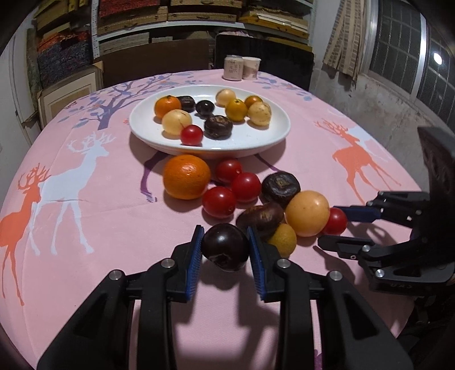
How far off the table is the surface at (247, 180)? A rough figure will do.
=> 2 centimetres.
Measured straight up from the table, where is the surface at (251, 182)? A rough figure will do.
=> 2 centimetres.
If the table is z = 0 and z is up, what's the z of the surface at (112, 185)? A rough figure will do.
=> 0 centimetres.
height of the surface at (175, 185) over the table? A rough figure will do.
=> 3 centimetres.
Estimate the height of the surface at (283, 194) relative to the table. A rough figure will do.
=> 2 centimetres.
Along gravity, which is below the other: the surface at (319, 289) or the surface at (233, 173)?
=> The surface at (233, 173).
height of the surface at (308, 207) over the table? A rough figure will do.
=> 3 centimetres.
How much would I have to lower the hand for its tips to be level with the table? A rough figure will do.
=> 2 centimetres.
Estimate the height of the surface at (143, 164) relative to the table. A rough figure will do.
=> 0 centimetres.
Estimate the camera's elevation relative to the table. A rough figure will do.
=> 14 centimetres.
